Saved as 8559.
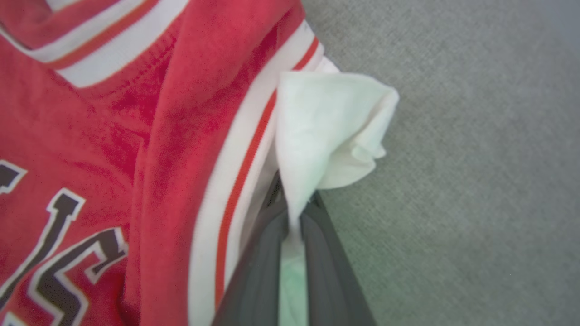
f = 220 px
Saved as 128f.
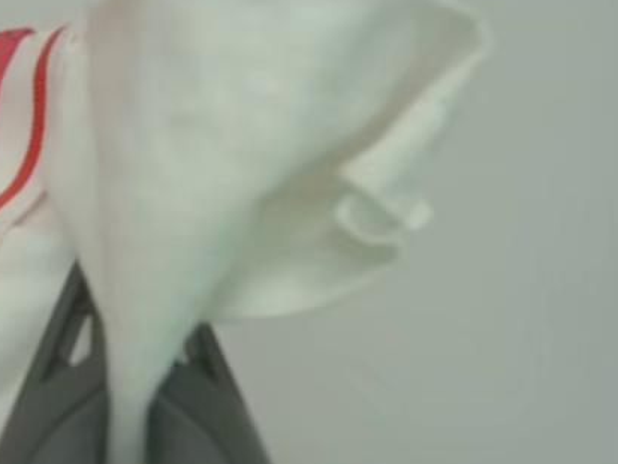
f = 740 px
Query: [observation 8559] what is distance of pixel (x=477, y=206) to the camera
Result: 10.4 cm, roughly.
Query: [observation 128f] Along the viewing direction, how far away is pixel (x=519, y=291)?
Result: The depth is 34.2 cm.
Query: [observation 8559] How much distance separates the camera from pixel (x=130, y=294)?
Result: Its depth is about 8.5 cm.
